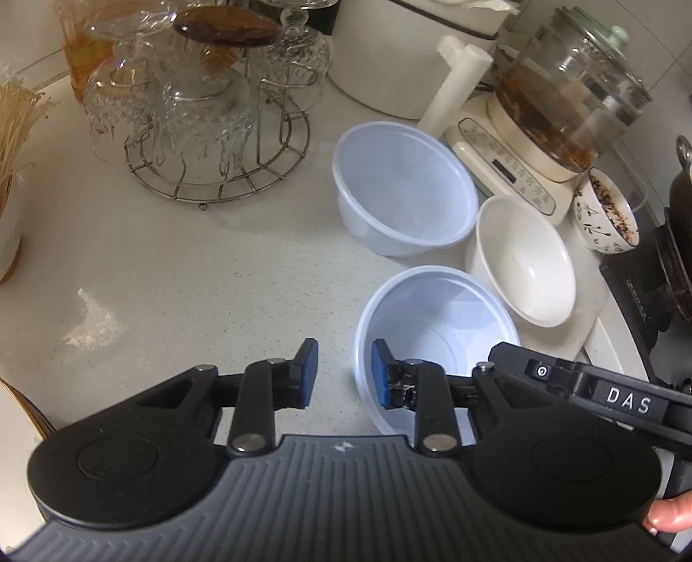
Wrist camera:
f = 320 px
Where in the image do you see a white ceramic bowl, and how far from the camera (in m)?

x=526, y=260, 0.285 meters

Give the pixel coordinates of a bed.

not in the image

